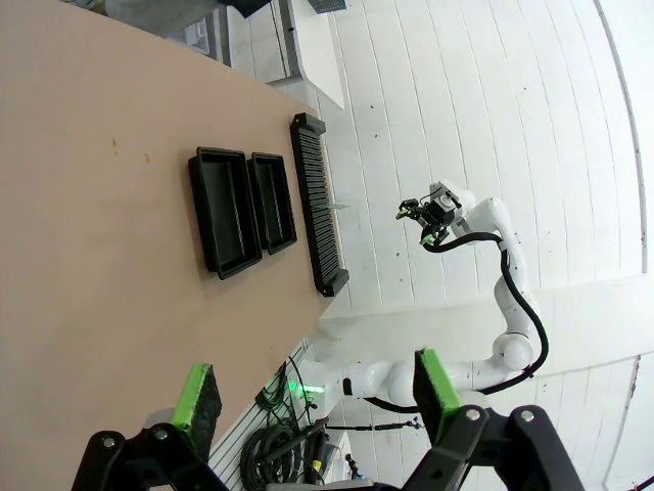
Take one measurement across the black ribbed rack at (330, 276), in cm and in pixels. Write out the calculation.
Real span ~ 47.7 cm
Edges: (305, 114), (333, 295)
Span in pixels = sqrt((333 - 305)**2 + (295 - 114)**2) = 183 px
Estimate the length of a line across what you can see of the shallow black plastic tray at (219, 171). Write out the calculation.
Real span ~ 19.0 cm
Edges: (214, 149), (236, 273)
Span in pixels = sqrt((236 - 214)**2 + (273 - 149)**2) = 126 px
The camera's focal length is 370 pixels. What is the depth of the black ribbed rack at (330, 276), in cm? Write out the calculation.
Depth = focal length * real span / span in pixels = 370 * 47.7 / 183 = 96.4 cm
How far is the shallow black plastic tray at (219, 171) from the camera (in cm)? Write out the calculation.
Depth = focal length * real span / span in pixels = 370 * 19.0 / 126 = 55.8 cm
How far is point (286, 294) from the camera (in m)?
0.783
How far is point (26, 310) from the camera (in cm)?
24.1
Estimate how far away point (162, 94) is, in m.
0.444
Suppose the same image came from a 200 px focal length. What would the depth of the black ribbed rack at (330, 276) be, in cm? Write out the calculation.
Depth = focal length * real span / span in pixels = 200 * 47.7 / 183 = 52.1 cm
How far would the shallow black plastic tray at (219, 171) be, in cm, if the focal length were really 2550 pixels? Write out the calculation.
Depth = focal length * real span / span in pixels = 2550 * 19.0 / 126 = 384.5 cm
